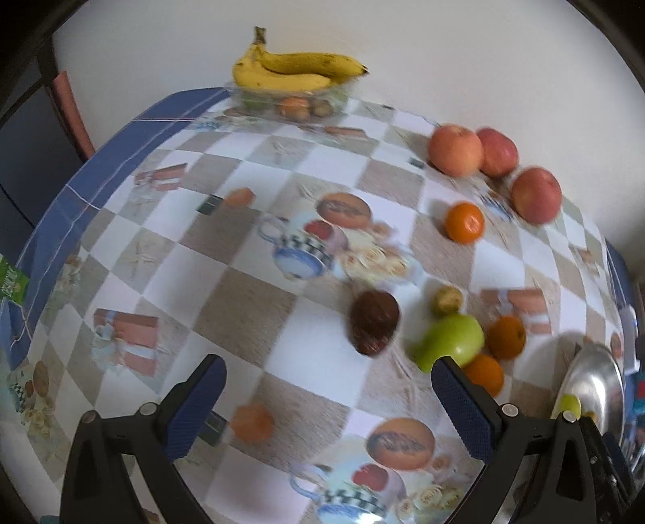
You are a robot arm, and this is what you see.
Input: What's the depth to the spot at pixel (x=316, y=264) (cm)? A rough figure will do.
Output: Roughly 20 centimeters.
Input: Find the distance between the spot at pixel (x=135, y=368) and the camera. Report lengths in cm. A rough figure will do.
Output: The spot at pixel (x=135, y=368) sits about 15 centimeters away.
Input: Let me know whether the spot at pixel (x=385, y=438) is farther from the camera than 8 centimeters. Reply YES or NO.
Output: YES
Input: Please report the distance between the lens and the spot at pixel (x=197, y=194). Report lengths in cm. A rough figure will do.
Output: I'd estimate 23 centimeters.
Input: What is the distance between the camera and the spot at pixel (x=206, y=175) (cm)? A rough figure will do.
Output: 25 centimeters from the camera.
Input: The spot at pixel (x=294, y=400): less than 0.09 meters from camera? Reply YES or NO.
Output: NO
